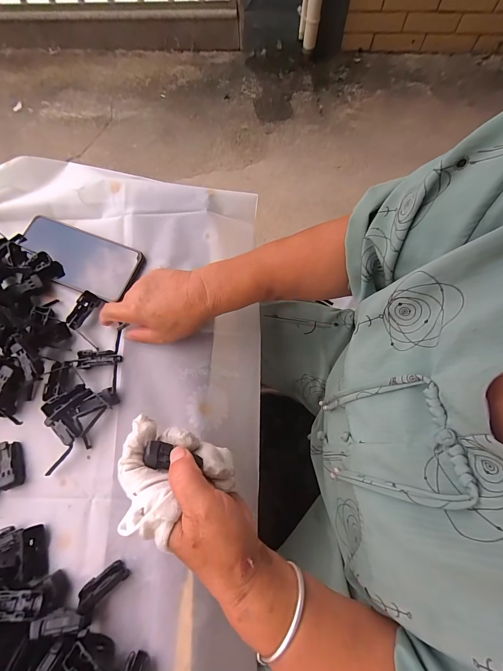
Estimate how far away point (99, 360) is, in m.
0.355
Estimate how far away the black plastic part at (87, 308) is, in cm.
37.4
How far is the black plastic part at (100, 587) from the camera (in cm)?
29.5
